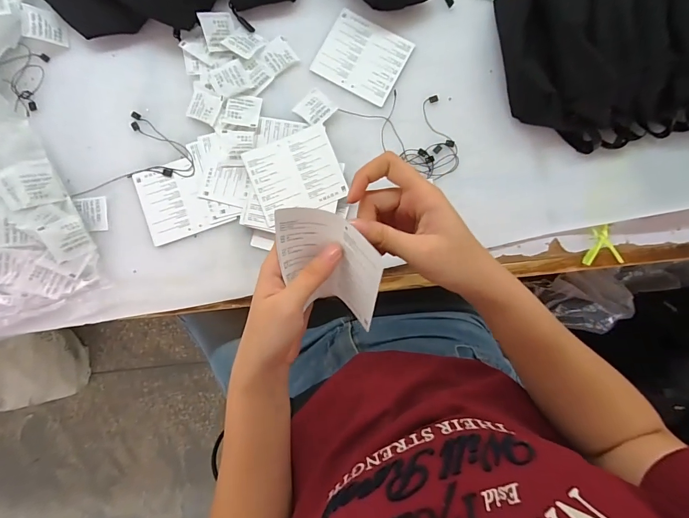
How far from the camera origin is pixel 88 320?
0.413 m

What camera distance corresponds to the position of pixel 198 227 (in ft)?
1.365

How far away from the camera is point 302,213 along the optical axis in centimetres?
26.3

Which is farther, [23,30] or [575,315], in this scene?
[575,315]

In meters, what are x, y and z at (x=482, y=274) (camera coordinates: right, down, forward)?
(0.101, 0.010, 0.263)

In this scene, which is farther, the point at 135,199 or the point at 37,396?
the point at 37,396

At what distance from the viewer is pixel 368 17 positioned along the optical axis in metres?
0.425

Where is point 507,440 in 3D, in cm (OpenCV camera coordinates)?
(11.4, 12.6, 25.8)

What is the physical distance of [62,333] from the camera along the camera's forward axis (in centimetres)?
107.4

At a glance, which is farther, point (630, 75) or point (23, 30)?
point (23, 30)

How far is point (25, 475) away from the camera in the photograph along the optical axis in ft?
3.850

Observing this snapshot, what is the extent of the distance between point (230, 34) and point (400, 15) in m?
0.208

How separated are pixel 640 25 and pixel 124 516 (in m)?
1.678

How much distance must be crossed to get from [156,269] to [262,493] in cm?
26.1

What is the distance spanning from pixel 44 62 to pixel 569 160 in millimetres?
648

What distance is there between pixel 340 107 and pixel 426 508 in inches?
15.30

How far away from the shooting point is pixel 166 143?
418mm

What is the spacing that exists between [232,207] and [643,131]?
1.585 feet

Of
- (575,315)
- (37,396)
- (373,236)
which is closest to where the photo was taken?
(373,236)

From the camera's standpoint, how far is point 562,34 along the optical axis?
0.367 metres

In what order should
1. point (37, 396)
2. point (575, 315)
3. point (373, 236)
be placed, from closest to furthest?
point (373, 236)
point (575, 315)
point (37, 396)

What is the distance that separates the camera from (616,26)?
35.2 cm

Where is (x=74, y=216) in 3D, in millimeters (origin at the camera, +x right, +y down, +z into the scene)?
(-308, -50, 401)
